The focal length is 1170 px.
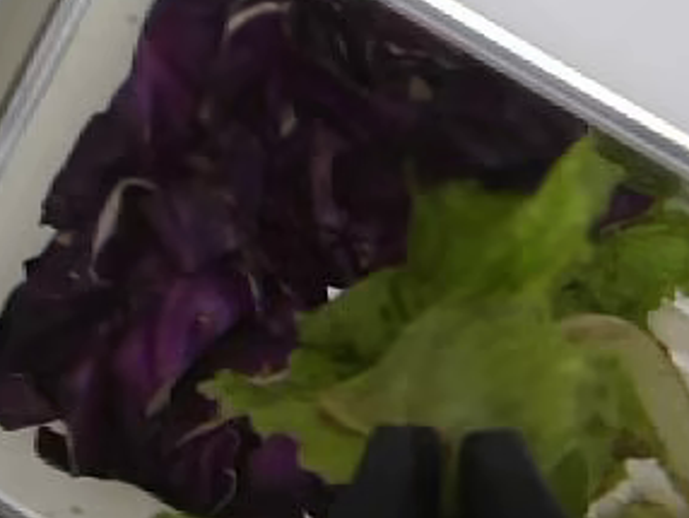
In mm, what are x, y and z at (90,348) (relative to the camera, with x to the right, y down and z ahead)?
(-58, 20, 280)

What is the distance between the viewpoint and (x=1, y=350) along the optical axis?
0.278 meters

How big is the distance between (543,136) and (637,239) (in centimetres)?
3.2

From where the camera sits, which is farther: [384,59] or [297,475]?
[297,475]

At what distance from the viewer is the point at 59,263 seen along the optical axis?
11.15 inches

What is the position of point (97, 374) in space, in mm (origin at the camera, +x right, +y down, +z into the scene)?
(-56, 26, 278)

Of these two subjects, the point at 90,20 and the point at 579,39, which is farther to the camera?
the point at 90,20

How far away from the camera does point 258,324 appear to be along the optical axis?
10.85 inches

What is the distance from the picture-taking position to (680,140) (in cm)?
25.2

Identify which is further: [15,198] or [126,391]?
[15,198]

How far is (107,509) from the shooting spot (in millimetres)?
305

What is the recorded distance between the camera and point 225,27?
0.861 feet

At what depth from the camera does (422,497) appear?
10.2 cm

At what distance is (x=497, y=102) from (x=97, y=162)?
0.300 ft

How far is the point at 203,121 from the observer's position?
27.0 cm

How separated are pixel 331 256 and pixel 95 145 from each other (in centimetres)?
5.9

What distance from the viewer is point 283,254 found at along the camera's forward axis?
25.9cm

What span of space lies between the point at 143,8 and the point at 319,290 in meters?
0.083

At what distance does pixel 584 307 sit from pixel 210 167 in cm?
8.8

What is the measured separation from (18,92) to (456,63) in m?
0.109

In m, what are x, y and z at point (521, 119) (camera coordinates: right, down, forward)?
(0.038, -0.030, 0.251)
